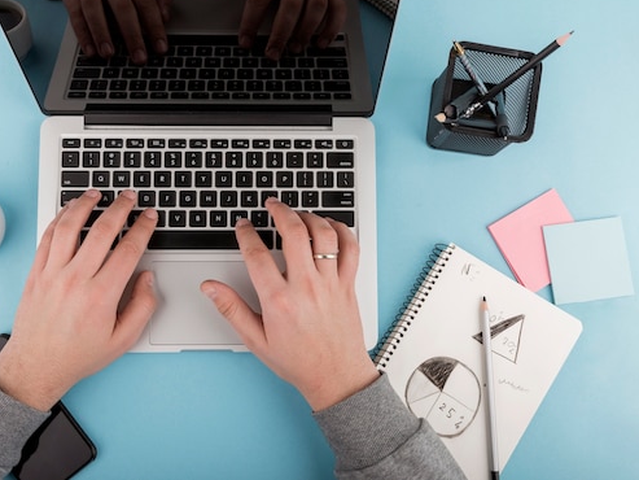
Operator: Is the pink sticky note at <529, 238> less than 50 in away from where the picture was taken? Reply YES or NO.
Robot: YES.
Operator: What's the z-distance of the laptop keyboard at <213, 182> from the camera?
Robot: Its depth is about 26.8 in.
Operator: depth from camera for the laptop at <208, 126>
Robot: Depth: 27.3 in.
Operator: Estimate depth: the laptop key at <201, 239>.
Robot: 26.5 in or so.
Operator: What distance is there between the laptop key at <201, 239> and the laptop at <208, 126>?
Robot: Somewhere around 4.2 in.
